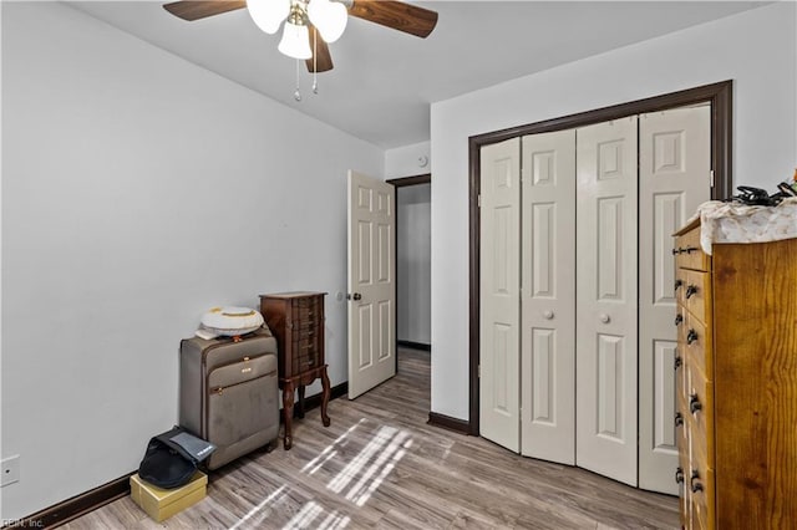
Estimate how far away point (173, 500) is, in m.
1.771
